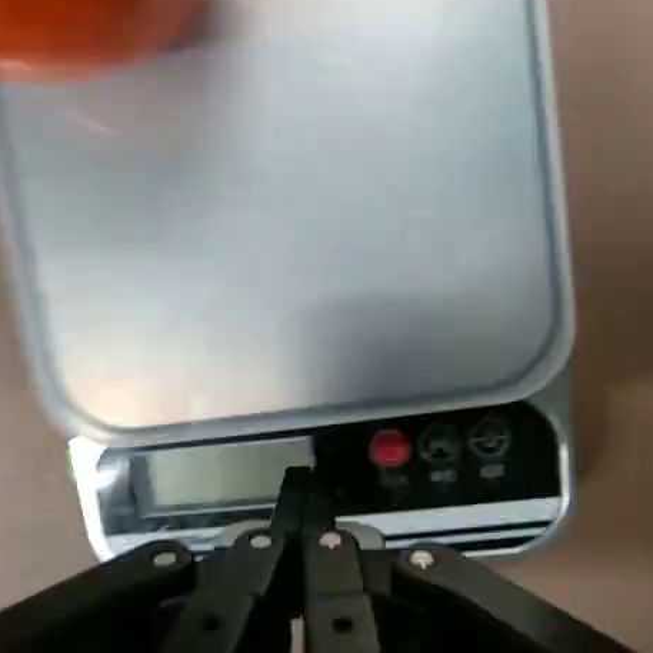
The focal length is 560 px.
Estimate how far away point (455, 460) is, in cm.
16.6
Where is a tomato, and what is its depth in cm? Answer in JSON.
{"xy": [7, 23], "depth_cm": 9.3}
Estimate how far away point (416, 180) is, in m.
0.140
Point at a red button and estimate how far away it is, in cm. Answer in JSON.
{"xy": [389, 449], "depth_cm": 16.5}
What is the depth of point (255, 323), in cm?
14.7
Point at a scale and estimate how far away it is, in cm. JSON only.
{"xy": [285, 230], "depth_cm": 14.3}
